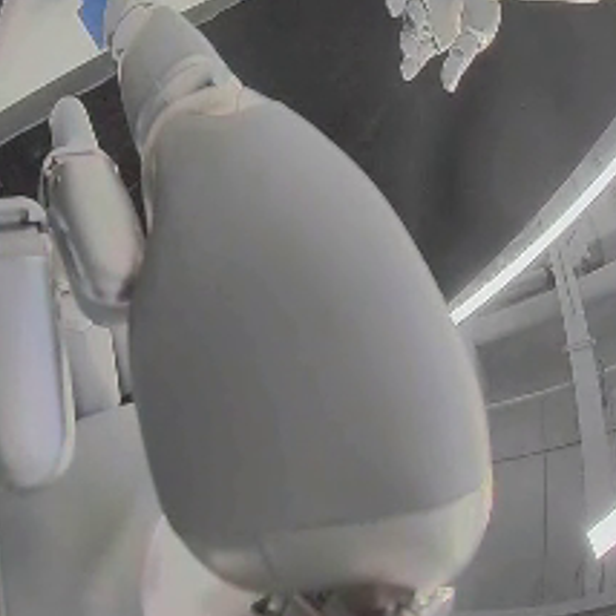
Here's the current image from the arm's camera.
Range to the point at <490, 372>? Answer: Approx. 117.6 inches
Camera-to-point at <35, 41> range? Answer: Approx. 4.2 inches
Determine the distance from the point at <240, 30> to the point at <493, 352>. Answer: Approx. 113.4 inches
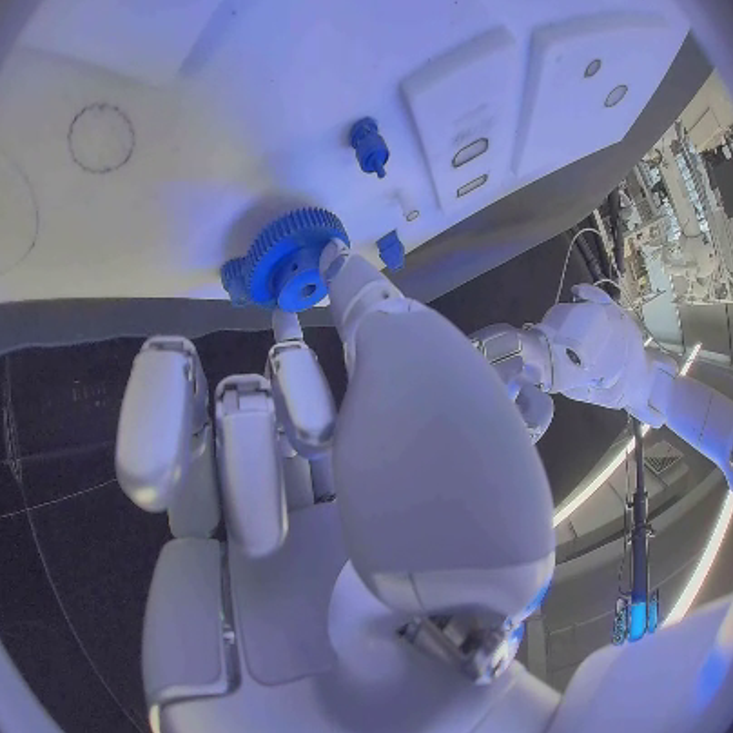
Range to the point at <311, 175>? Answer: Approx. 4.1 inches
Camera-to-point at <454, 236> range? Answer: Approx. 10.3 inches
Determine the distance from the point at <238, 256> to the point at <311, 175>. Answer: Approx. 2.5 inches
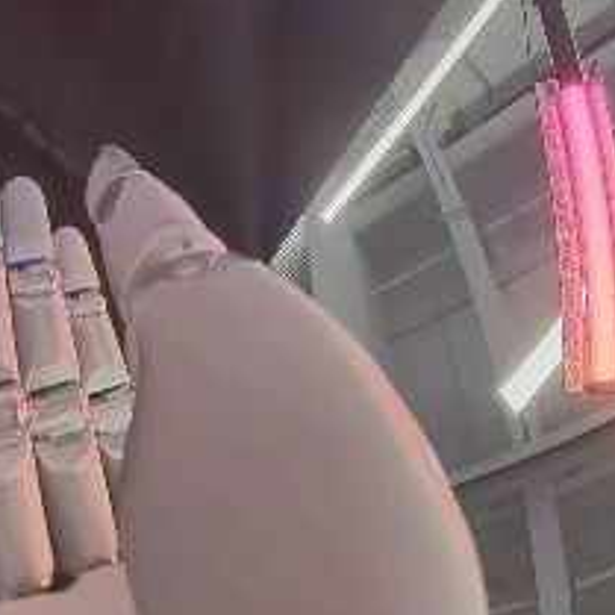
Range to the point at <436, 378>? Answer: Approx. 112.4 inches
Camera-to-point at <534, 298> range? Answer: Approx. 106.3 inches
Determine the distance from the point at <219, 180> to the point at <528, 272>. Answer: Approx. 96.4 inches
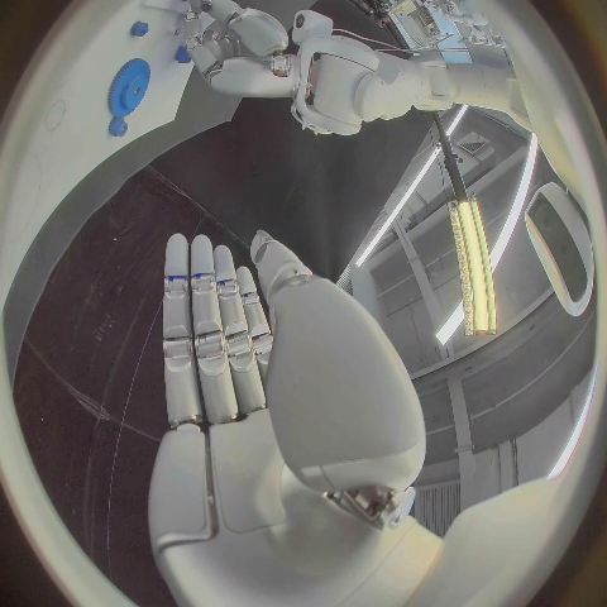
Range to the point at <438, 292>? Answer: Approx. 87.1 inches
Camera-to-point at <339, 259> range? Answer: Approx. 55.5 inches
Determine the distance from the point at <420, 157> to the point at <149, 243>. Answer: Approx. 166.2 inches
